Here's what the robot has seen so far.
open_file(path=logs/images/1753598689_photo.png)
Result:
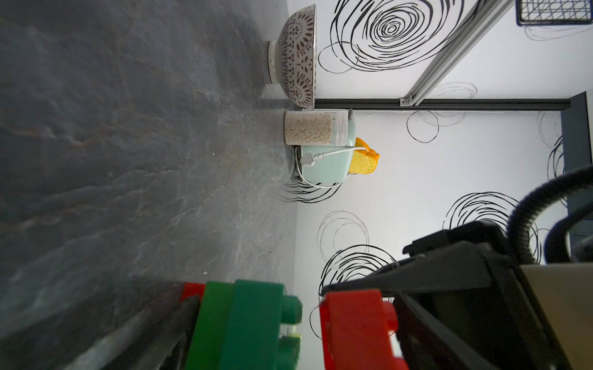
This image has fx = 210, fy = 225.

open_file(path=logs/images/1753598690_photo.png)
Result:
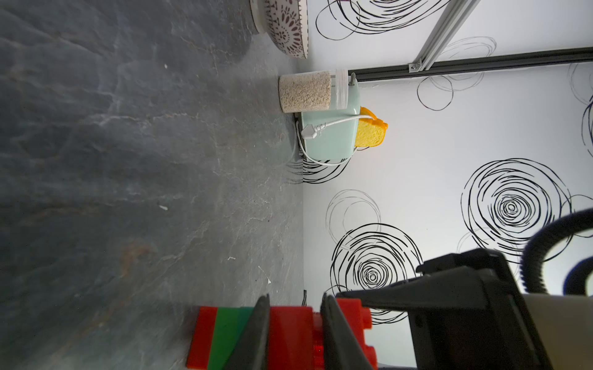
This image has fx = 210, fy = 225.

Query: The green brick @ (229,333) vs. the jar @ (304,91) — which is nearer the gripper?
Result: The green brick.
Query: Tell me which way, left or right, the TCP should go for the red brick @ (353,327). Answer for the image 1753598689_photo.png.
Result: Right.
